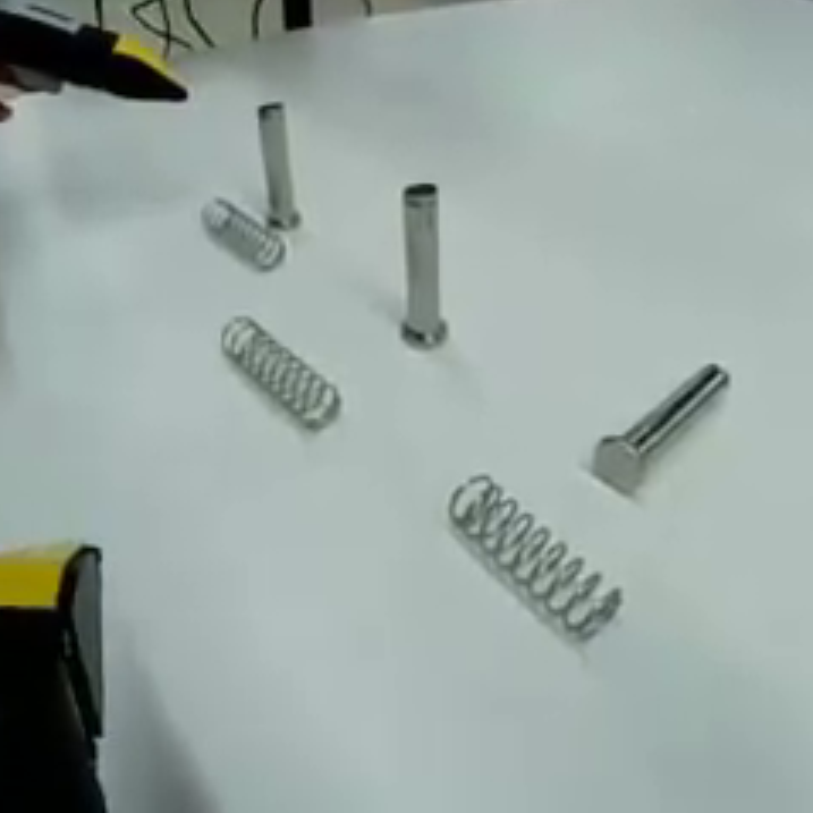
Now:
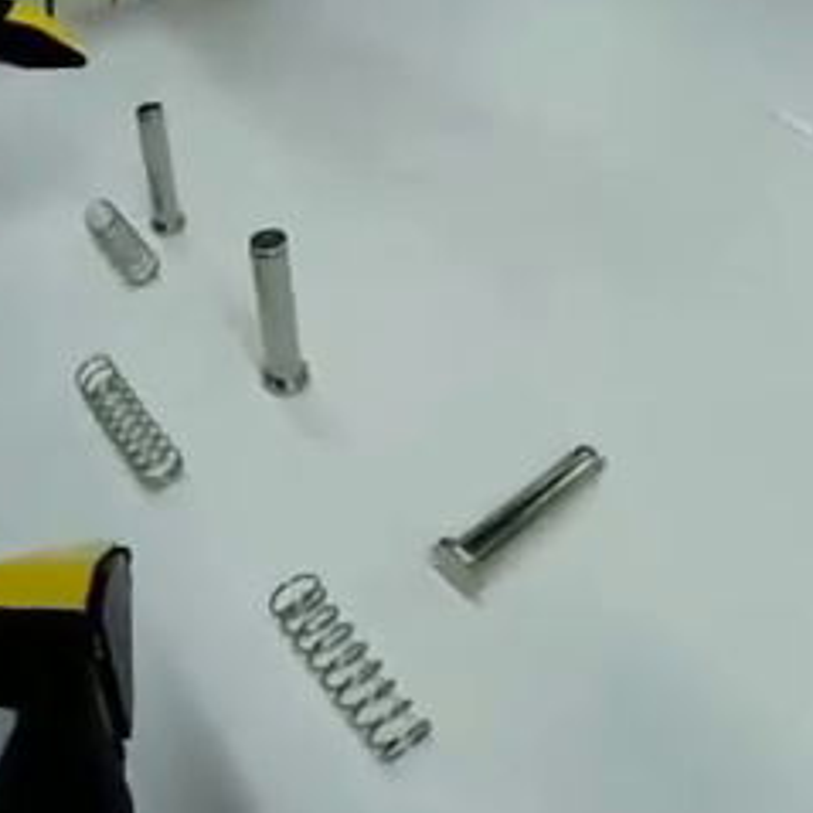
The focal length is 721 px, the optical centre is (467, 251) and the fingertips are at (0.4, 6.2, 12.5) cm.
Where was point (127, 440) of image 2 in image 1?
[281, 390]
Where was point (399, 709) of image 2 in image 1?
[590, 587]
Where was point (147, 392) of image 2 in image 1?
[294, 346]
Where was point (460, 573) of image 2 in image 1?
[625, 466]
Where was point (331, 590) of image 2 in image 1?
[506, 488]
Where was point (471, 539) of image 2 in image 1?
[634, 436]
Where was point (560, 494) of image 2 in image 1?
[702, 402]
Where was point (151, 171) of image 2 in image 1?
[269, 172]
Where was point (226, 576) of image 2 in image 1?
[396, 493]
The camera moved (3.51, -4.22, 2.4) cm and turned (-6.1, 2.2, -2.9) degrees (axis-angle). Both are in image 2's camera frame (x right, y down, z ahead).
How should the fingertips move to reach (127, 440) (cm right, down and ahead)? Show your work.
Match in image 1: (281, 390)
Lens distortion: too large to triangulate
Depth by eye ≈ 20.4 cm
Right of the camera ≈ -10.7 cm
Down from the camera ≈ 6.0 cm
Offset = (right, down, depth) - fingertips = (-10.7, 6.0, 20.4) - (0.4, 6.2, 12.5) = (-11.1, -0.2, 7.9) cm
Would closing now pinch that exact spot? no
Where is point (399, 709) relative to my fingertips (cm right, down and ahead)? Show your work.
Match in image 1: (590, 587)
Lens distortion: too large to triangulate
Depth by eye ≈ 14.7 cm
Right of the camera ≈ -1.6 cm
Down from the camera ≈ 11.0 cm
Offset = (right, down, depth) - fingertips = (-1.6, 11.0, 14.7) - (0.4, 6.2, 12.5) = (-2.0, 4.8, 2.2) cm
Would closing now pinch that exact spot? no
